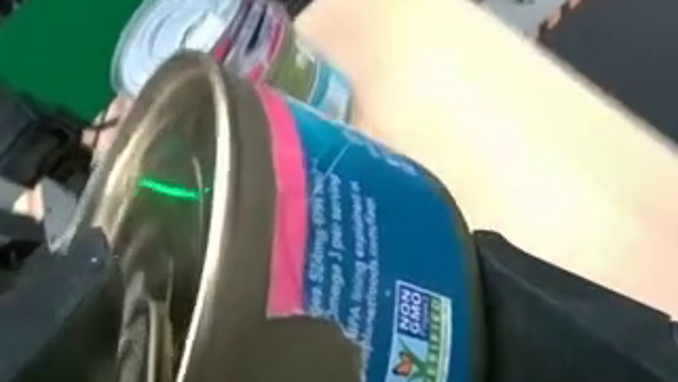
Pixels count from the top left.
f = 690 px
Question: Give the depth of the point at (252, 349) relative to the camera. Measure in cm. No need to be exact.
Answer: ~8 centimetres.

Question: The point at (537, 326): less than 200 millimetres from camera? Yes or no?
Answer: Yes.

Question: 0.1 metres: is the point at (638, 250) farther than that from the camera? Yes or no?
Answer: Yes.

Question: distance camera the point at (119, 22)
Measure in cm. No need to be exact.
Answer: ~183 centimetres.

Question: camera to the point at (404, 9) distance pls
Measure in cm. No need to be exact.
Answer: ~39 centimetres.

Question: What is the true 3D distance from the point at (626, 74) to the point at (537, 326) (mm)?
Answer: ~1486 millimetres.

